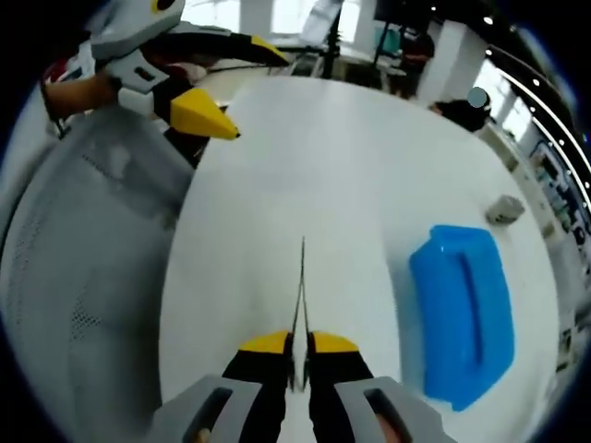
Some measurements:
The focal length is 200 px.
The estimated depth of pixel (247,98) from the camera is 345mm.
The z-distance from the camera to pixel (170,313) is 134mm.
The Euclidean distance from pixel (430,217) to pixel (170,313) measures 316mm.
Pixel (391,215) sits 210mm from the camera.
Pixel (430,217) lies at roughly 218mm from the camera.
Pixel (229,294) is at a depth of 151mm.
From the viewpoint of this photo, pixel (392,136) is 316mm away.
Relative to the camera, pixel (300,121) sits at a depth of 298mm.
